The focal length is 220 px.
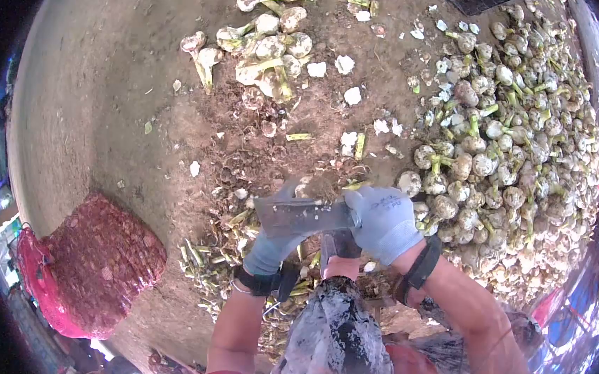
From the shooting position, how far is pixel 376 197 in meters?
0.270

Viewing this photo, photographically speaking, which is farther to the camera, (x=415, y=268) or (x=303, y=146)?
(x=303, y=146)

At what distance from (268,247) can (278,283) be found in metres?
0.088

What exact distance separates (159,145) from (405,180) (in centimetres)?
59.6

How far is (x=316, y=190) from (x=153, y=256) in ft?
1.784

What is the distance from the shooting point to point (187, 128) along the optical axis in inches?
17.66

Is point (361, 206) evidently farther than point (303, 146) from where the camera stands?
No

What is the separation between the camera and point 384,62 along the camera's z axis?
0.389 metres

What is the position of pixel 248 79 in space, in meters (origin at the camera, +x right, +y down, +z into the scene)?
(-0.103, -0.209, 0.379)

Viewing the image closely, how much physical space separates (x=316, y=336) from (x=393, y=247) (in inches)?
5.78

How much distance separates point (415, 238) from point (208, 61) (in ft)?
1.599

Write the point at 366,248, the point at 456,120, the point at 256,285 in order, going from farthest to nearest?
the point at 456,120, the point at 256,285, the point at 366,248

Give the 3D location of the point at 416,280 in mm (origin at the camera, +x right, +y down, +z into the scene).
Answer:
(150, 123, 233)

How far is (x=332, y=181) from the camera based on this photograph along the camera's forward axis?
486 mm

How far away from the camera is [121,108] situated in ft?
1.369

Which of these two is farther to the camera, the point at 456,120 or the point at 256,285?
the point at 456,120

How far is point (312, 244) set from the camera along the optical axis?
0.543 m

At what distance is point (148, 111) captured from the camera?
0.425 meters

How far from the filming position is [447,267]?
232mm

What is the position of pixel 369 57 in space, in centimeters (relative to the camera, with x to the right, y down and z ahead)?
(14.4, -27.6, 38.5)

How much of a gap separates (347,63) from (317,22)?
11.7cm

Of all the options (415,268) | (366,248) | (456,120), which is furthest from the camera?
(456,120)

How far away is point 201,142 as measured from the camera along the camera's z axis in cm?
46.1
